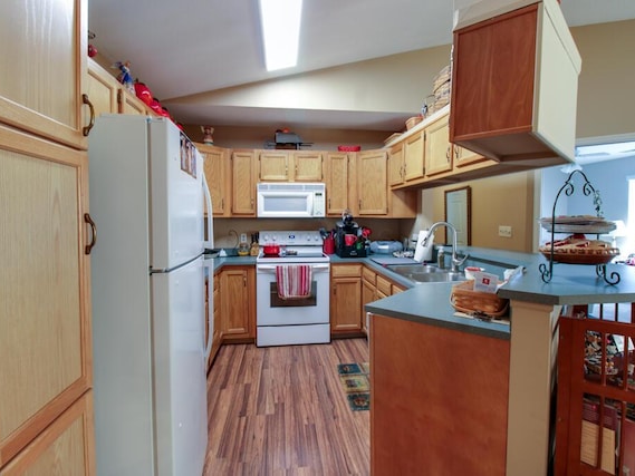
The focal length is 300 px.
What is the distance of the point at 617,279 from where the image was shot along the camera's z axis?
1.05m

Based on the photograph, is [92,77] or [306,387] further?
[306,387]

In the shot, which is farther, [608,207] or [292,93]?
[608,207]

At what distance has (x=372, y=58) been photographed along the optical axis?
10.5ft

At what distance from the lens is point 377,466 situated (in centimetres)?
130

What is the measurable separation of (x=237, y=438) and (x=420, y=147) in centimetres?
266

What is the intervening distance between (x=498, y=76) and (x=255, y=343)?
9.97 feet

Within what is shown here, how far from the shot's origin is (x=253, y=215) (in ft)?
11.6

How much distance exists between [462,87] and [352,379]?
2217 millimetres

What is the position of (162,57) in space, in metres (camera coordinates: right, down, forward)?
(-1.20, -1.40, 2.36)

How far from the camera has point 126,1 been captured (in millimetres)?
1730

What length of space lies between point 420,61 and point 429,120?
110 cm

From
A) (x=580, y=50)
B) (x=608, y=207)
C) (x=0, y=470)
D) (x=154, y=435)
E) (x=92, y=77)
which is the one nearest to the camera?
(x=0, y=470)

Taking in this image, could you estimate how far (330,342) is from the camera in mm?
3246

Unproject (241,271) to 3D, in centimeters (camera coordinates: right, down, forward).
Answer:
(-79, 35, 319)

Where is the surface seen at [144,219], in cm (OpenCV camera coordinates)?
(-60, -7, 106)

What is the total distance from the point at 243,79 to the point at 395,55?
162 centimetres

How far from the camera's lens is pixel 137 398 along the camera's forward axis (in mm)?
1088

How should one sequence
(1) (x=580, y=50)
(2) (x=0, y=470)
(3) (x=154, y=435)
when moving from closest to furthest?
1. (2) (x=0, y=470)
2. (3) (x=154, y=435)
3. (1) (x=580, y=50)

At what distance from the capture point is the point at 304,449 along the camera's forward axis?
1750 mm

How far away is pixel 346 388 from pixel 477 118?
2.08 metres

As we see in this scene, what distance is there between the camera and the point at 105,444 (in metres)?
1.09

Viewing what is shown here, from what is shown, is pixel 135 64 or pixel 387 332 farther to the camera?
pixel 135 64
